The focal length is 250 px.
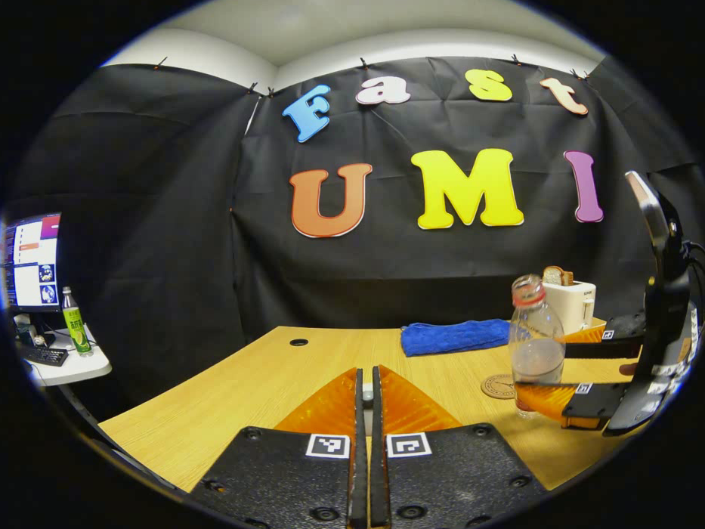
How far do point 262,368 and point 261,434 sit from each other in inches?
18.64

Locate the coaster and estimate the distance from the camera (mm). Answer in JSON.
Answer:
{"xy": [498, 386], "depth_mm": 316}

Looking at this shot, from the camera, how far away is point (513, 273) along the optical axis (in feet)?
2.059

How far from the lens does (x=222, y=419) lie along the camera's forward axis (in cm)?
25.5

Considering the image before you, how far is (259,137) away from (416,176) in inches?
29.02

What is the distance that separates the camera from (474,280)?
67.0 cm

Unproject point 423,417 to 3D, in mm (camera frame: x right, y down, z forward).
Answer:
(29, 75, 81)

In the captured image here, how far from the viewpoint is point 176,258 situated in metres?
0.663

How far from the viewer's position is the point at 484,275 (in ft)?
2.157

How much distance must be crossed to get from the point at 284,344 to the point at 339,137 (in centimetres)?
87.1

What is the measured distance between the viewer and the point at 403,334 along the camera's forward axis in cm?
63.3

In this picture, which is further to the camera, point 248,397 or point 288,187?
point 288,187

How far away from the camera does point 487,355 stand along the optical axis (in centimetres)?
46.0

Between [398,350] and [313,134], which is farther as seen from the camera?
[313,134]

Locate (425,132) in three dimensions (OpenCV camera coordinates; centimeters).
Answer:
(25.5, -54.6, 72.6)

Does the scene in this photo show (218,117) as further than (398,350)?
Yes

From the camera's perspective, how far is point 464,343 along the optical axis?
51.7cm

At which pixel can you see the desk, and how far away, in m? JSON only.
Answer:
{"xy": [250, 386], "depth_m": 0.377}

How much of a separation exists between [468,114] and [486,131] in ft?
0.376

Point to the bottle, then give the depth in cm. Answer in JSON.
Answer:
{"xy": [535, 344], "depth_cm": 16.6}
